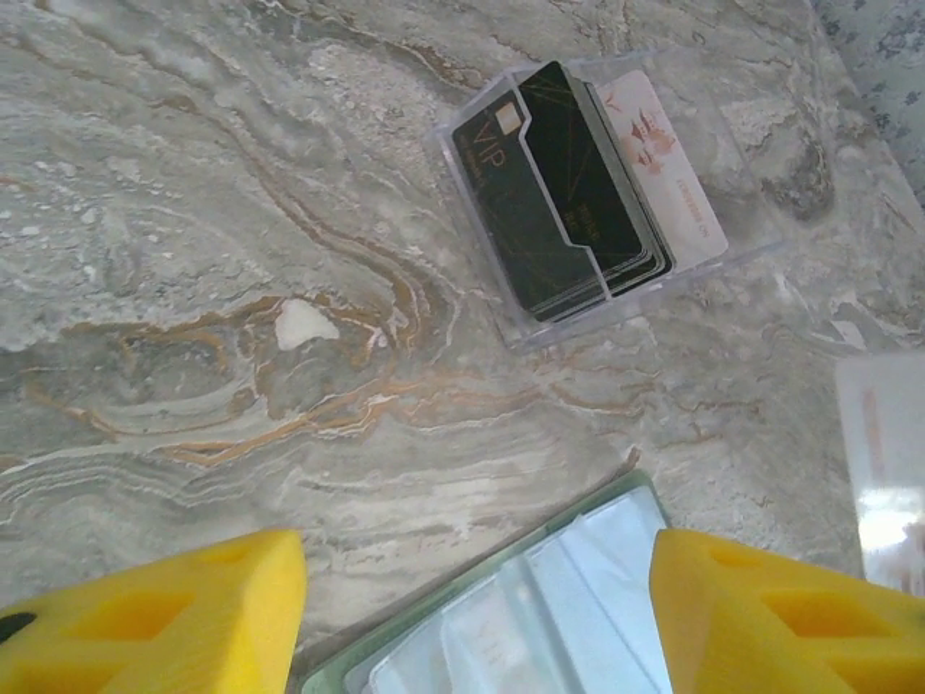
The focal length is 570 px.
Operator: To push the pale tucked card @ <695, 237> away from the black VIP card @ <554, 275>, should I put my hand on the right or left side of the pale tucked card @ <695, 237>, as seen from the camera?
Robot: left
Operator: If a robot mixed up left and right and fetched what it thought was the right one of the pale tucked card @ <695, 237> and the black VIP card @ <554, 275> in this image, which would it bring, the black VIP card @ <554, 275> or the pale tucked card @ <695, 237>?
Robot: the black VIP card
